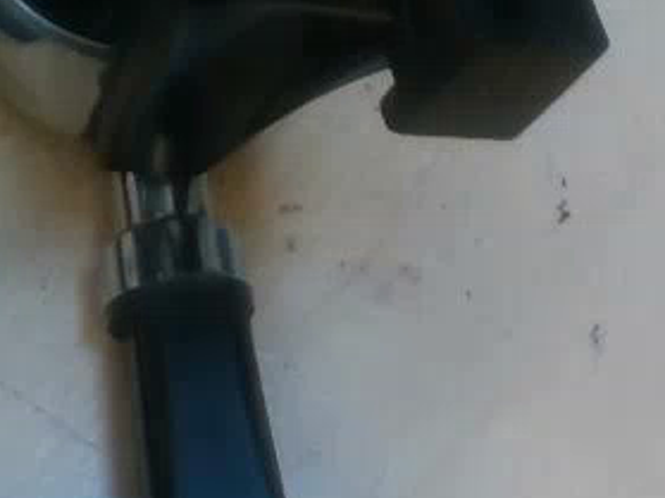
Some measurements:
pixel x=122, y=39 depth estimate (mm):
225
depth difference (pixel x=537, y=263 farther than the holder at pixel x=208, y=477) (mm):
60
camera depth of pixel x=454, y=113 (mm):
179
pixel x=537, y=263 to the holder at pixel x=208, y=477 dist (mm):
91
